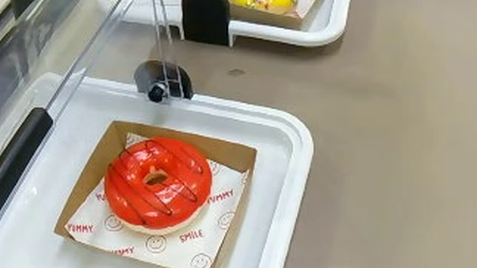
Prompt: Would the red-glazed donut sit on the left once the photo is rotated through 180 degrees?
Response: no

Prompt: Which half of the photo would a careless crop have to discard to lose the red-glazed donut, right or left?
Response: left

